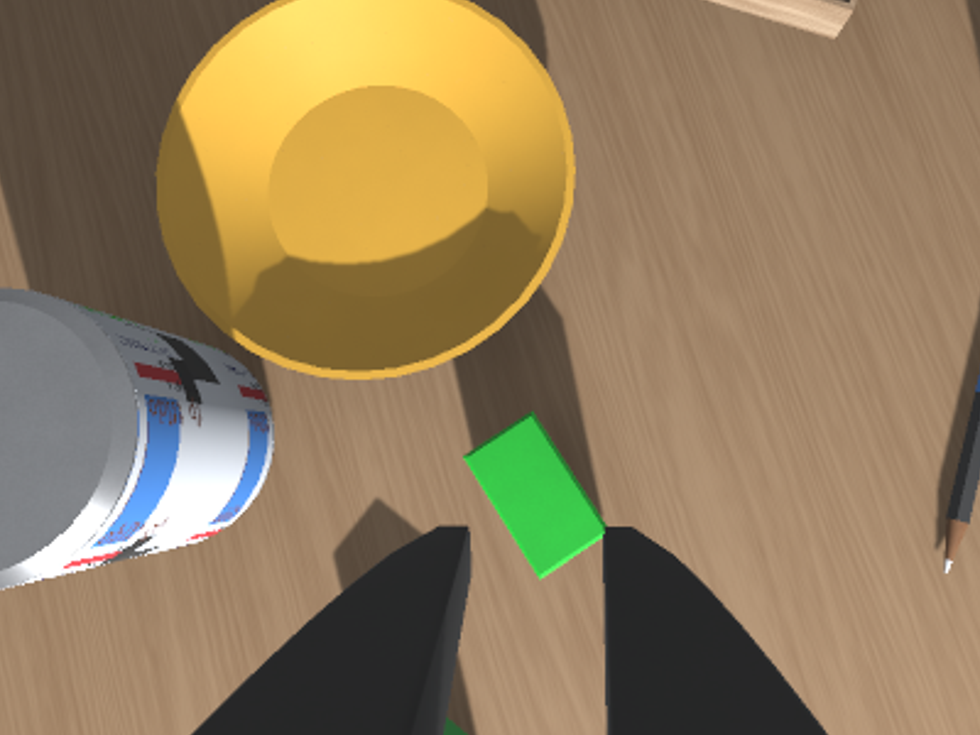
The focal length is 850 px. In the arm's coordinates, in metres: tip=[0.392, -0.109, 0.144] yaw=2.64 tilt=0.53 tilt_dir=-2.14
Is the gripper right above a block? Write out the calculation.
Block: pixel (535, 493)
Where the gripper would land: (545, 510)
Error right in the image ≈ -0.003 m
Error up in the image ≈ 0.005 m
Image right, in the arm's axes = (cos(yaw), sin(yaw)) = (cos(2.64), sin(2.64)) = (-0.877, 0.481)
Image up, in the arm's axes = (-sin(yaw), cos(yaw)) = (-0.481, -0.877)
Move = error right × image right + error up × image up = -0.003 × (-0.877, 0.481) + 0.005 × (-0.481, -0.877) = (0.000, -0.006) m
Goal = tip + move = (0.392, -0.109) + (0.000, -0.006) = (0.392, -0.115) m
Distance to move = √(0.000² + (-0.006)²) = 0.006 m
Lined up (within 0.02 m)? 0.006 < 0.02, so yes
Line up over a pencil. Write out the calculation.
Pencil: pixel (978, 432)
Where the gripper would land: (545, 510)
Error right in the image ≈ 0.156 m
Error up in the image ≈ 0.026 m
Image right, in the arm's axes = (cos(yaw), sin(yaw)) = (cos(2.64), sin(2.64)) = (-0.877, 0.481)
Image up, in the arm's axes = (-sin(yaw), cos(yaw)) = (-0.481, -0.877)
Move = error right × image right + error up × image up = 0.156 × (-0.877, 0.481) + 0.026 × (-0.481, -0.877) = (-0.149, 0.052) m
Goal = tip + move = (0.392, -0.109) + (-0.149, 0.052) = (0.243, -0.057) m
Distance to move = √((-0.149)² + 0.052²) = 0.158 m
Lined up before moving (within 0.02 m)? 0.158 ≥ 0.02, so no
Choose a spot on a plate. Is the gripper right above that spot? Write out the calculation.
Plate: pixel (366, 180)
Where the gripper would land: (545, 510)
Error right in the image ≈ -0.070 m
Error up in the image ≈ 0.121 m
Image right, in the arm's axes = (cos(yaw), sin(yaw)) = (cos(2.64), sin(2.64)) = (-0.877, 0.481)
Image up, in the arm's axes = (-sin(yaw), cos(yaw)) = (-0.481, -0.877)
Move = error right × image right + error up × image up = -0.070 × (-0.877, 0.481) + 0.121 × (-0.481, -0.877) = (0.003, -0.140) m
Goal = tip + move = (0.392, -0.109) + (0.003, -0.140) = (0.395, -0.249) m
Distance to move = √(0.003² + (-0.140)²) = 0.140 m
Lined up (within 0.02 m)? 0.140 ≥ 0.02, so no
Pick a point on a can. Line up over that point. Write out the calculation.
Can: pixel (42, 442)
Where the gripper would land: (545, 510)
Error right in the image ≈ -0.120 m
Error up in the image ≈ 0.020 m
Image right, in the arm's axes = (cos(yaw), sin(yaw)) = (cos(2.64), sin(2.64)) = (-0.877, 0.481)
Image up, in the arm's axes = (-sin(yaw), cos(yaw)) = (-0.481, -0.877)
Move = error right × image right + error up × image up = -0.120 × (-0.877, 0.481) + 0.020 × (-0.481, -0.877) = (0.096, -0.075) m
Goal = tip + move = (0.392, -0.109) + (0.096, -0.075) = (0.488, -0.184) m
Distance to move = √(0.096² + (-0.075)²) = 0.122 m
Lined up before moving (within 0.02 m)? 0.122 ≥ 0.02, so no
